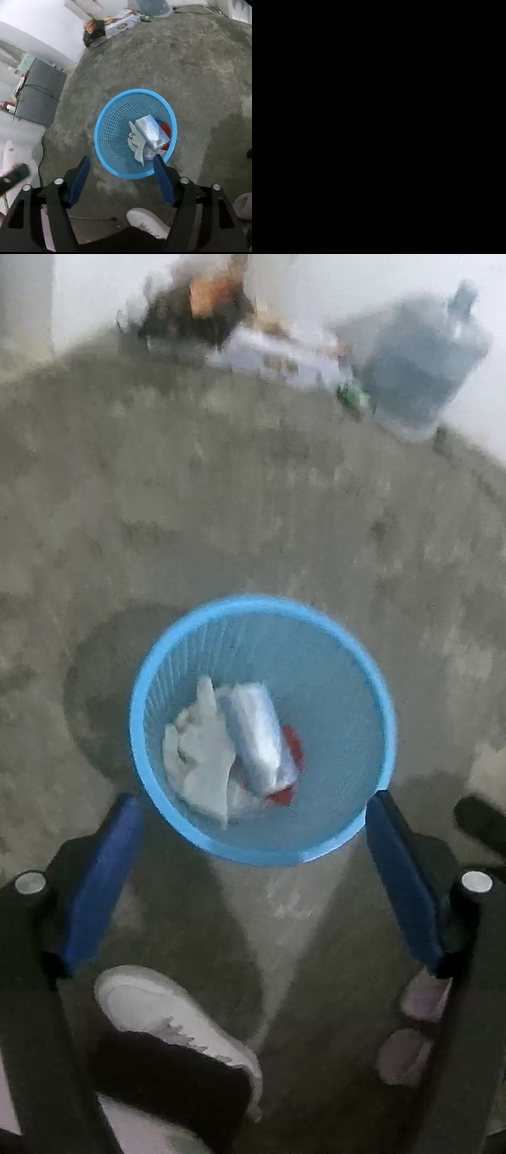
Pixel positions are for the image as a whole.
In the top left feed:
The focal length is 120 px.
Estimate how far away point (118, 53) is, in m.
0.733
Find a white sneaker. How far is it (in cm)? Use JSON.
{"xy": [147, 221], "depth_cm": 37.0}
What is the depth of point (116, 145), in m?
0.428
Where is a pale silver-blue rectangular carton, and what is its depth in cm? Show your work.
Pixel: (151, 129)
Endpoints: (140, 118), (163, 147)
Size in the image = sqrt((163 - 140)^2 + (147 - 118)^2) = 37 px
Actual size: about 13.0 cm
Distance = focal length * actual size / size in the image = 120 * 13.0 / 37 = 42.2 cm
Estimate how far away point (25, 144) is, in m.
0.921
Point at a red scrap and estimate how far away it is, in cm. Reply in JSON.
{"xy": [166, 129], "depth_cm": 42.5}
